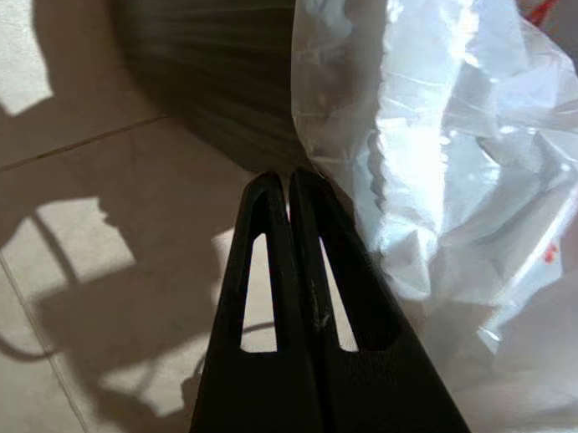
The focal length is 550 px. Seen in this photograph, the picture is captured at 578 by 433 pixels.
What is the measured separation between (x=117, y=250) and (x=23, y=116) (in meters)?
0.12

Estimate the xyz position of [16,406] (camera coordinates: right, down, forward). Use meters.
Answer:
(-0.220, 0.154, 0.417)

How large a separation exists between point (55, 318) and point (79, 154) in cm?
13.2

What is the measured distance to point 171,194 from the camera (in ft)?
1.37

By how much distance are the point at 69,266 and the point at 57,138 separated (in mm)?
99

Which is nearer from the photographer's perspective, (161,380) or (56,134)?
(56,134)

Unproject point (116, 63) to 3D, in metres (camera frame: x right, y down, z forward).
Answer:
(-0.122, -0.108, 0.370)

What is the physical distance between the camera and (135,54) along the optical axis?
0.37 meters

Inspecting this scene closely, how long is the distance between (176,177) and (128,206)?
0.04 m

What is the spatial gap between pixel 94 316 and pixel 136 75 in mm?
193

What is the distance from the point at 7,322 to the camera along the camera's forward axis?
0.39 m

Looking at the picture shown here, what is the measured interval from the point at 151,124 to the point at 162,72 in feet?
0.14

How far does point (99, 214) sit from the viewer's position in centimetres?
39.8

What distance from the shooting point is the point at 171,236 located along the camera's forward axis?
0.43 metres

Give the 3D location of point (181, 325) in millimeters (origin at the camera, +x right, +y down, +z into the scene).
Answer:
(-93, 94, 460)

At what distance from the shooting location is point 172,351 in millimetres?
464

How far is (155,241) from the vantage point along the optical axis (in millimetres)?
424

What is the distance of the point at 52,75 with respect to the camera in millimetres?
353

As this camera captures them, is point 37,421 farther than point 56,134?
Yes

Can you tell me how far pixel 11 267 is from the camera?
0.38 m
